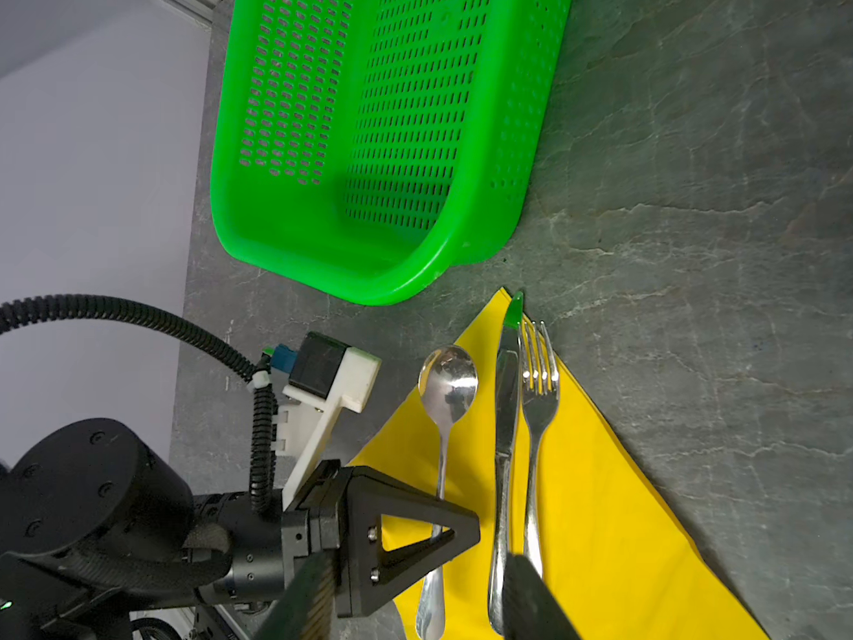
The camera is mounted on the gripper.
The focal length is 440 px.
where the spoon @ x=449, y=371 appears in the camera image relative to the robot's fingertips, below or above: above
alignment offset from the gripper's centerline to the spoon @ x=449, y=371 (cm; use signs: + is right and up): (2.4, -5.5)
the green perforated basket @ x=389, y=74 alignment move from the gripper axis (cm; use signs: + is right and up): (-1.7, 10.2)
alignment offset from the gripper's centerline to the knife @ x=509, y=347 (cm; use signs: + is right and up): (5.9, -4.0)
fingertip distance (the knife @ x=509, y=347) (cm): 18.5
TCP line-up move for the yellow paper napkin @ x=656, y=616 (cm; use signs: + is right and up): (11.4, -11.6)
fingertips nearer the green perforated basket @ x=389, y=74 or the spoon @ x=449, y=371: spoon
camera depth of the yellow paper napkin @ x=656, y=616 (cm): 20.4
